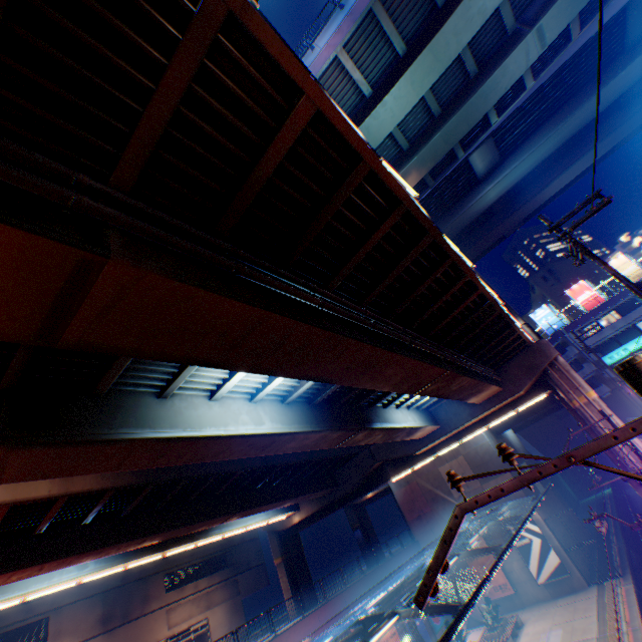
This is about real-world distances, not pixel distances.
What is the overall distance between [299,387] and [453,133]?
21.9 m

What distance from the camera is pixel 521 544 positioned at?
27.7 metres

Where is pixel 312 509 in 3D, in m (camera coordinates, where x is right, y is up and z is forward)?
(-0.82, -18.02, 30.75)

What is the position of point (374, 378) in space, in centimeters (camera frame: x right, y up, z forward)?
(199, -214, 1191)

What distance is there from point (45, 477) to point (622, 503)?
69.9m

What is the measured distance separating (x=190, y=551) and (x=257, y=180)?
147ft

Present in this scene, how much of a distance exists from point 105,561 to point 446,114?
36477 mm

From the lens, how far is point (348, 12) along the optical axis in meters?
17.9

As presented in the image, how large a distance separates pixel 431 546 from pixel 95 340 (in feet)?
94.5

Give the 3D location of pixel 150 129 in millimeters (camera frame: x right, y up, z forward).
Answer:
(-2444, 2746, 4613)

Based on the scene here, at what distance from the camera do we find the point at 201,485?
18.8m

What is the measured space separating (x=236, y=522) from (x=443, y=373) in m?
22.1

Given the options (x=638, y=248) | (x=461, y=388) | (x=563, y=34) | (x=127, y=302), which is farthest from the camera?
(x=638, y=248)

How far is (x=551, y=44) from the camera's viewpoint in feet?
75.0

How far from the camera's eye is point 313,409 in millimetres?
14859

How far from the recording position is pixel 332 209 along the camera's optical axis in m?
7.00

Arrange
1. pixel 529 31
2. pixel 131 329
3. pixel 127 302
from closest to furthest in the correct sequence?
pixel 127 302 → pixel 131 329 → pixel 529 31

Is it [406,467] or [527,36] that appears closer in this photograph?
[527,36]

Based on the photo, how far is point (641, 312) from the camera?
43.3 metres

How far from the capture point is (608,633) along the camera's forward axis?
18.7 m

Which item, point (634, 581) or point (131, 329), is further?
point (634, 581)

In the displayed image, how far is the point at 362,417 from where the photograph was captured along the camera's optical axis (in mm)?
17547

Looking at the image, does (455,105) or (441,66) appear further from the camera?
(455,105)
